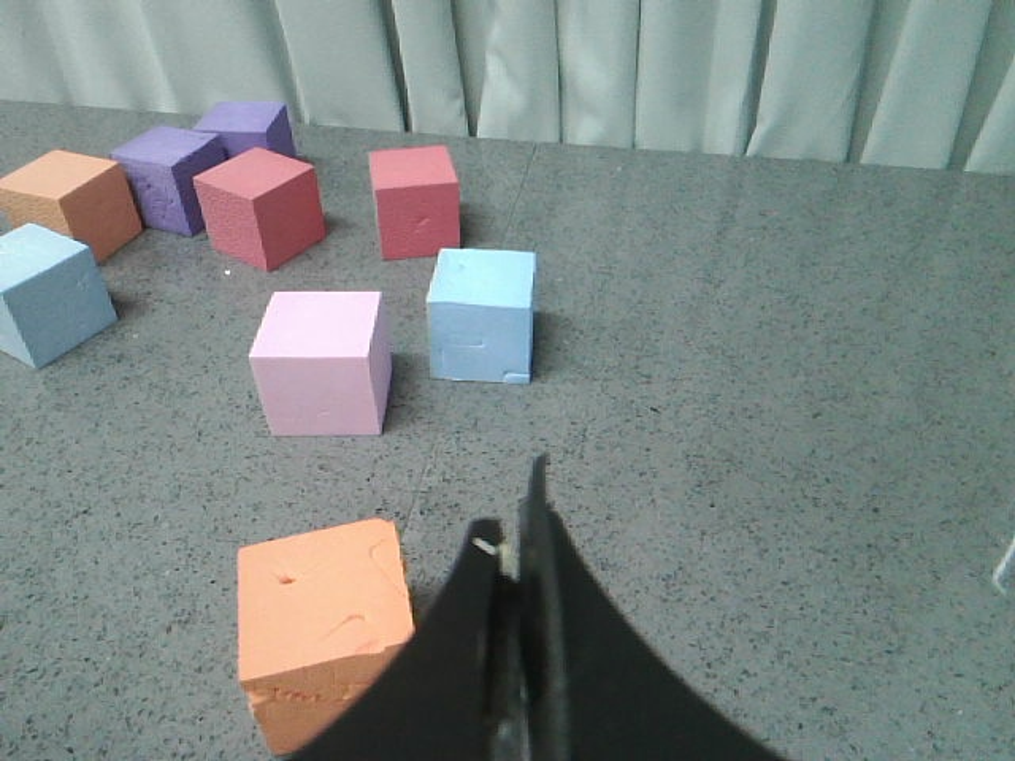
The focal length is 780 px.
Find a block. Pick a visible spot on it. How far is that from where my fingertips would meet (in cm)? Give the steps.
Where the fingertips would meet: pixel (522, 576), depth ≈ 11.7 cm
Block: pixel (325, 614), depth ≈ 29.5 cm
Forward = object depth − fingertip depth = 29.5 − 11.7 = 17.8 cm
Right of the fingertips ≈ -6.9 cm
Down from the fingertips ≈ 6.3 cm
Straight-line distance = √(forward² + right² + down²) = √(17.8² + (-6.9)² + 6.3²) = 20.1 cm
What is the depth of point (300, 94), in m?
0.762
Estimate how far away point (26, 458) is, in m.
0.435
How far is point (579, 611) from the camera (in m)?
0.085
